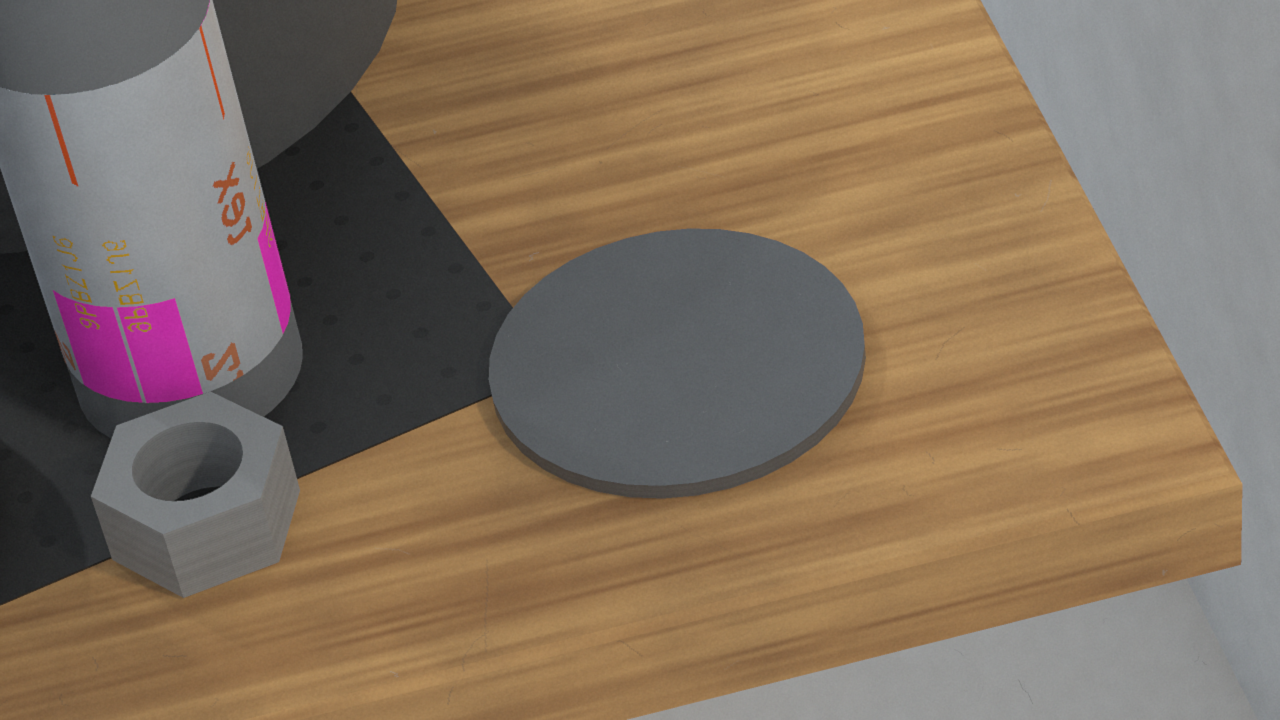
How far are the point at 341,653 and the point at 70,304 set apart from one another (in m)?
0.102

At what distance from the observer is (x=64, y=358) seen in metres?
0.716

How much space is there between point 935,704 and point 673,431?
101.9cm

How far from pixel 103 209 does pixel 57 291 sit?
34mm

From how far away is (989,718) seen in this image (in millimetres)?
1672

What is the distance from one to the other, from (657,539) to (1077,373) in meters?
0.104

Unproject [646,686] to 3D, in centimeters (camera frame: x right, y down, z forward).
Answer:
(0.1, 7.0, 66.8)

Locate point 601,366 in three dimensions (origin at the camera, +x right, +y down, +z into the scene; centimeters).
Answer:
(-0.9, 0.1, 71.1)

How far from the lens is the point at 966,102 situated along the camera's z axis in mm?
773

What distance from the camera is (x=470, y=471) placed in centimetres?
69.7

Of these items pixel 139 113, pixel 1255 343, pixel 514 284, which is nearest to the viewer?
pixel 139 113

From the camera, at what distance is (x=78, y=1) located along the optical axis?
63.1 centimetres

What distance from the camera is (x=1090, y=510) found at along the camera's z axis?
2.184 feet

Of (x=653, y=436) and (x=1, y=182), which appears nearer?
(x=653, y=436)

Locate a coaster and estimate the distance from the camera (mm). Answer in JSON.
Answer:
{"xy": [677, 363], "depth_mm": 708}

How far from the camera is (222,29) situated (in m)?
0.756

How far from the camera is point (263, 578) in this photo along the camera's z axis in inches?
26.77

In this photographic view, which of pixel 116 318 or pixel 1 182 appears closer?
pixel 116 318
